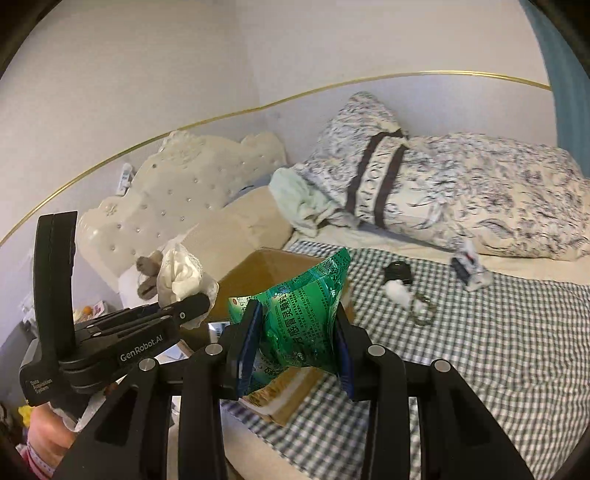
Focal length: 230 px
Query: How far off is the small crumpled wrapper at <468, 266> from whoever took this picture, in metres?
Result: 0.423 metres.
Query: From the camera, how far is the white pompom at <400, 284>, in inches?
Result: 17.9 inches.
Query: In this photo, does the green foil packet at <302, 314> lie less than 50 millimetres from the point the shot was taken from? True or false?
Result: False.
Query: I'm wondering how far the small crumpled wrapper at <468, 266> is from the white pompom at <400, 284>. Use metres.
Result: 0.187 metres.
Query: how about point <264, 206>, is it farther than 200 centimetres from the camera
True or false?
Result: False.
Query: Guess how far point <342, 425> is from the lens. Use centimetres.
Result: 26.5 centimetres.
